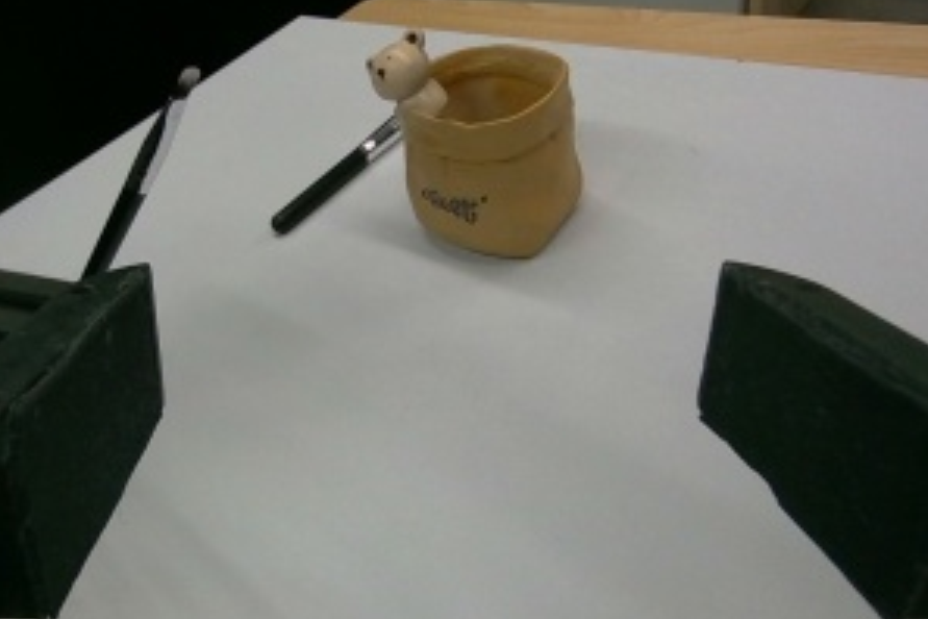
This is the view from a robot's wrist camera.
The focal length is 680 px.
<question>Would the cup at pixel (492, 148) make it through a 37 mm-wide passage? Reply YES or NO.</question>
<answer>NO.</answer>
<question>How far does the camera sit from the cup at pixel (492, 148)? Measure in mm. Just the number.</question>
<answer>283</answer>
